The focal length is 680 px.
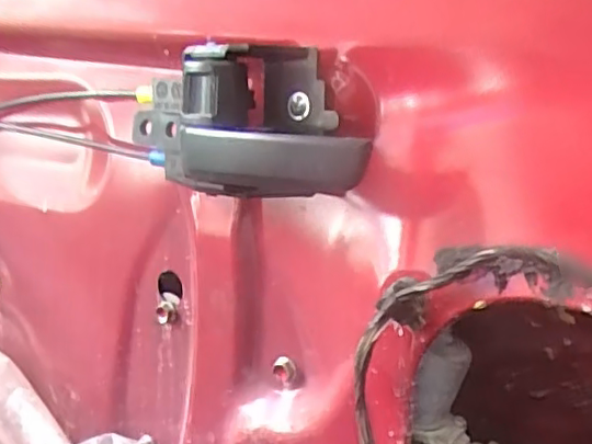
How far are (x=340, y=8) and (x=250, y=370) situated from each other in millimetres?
186

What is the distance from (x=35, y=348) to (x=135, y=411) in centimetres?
11.2

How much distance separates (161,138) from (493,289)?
17.9cm

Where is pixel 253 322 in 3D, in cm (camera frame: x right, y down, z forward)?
(-2.2, 5.2, 35.1)

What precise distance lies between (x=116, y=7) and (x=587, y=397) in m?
0.346

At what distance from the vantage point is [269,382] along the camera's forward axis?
0.344 meters

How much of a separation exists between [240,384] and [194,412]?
0.131ft

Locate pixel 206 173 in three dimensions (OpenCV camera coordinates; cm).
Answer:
(-4.0, -2.1, 29.9)

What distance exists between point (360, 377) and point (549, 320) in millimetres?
124

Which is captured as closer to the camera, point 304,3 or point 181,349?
point 304,3

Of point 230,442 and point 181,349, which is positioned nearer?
point 230,442

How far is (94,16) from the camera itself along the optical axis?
436 mm

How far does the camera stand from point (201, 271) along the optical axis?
0.375 metres

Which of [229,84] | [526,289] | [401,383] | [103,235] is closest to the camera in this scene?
[526,289]

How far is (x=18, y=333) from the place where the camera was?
49.3cm

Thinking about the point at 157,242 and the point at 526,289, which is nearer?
the point at 526,289

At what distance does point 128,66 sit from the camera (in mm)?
379

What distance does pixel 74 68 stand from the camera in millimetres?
416

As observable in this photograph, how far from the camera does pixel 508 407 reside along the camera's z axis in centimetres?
37.5

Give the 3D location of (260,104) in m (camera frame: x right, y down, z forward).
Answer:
(-0.019, -0.061, 0.353)

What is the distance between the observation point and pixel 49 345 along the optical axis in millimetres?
477

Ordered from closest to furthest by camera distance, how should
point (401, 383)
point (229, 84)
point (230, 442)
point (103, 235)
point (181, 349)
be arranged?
1. point (401, 383)
2. point (229, 84)
3. point (230, 442)
4. point (181, 349)
5. point (103, 235)

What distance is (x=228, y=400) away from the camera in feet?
1.178
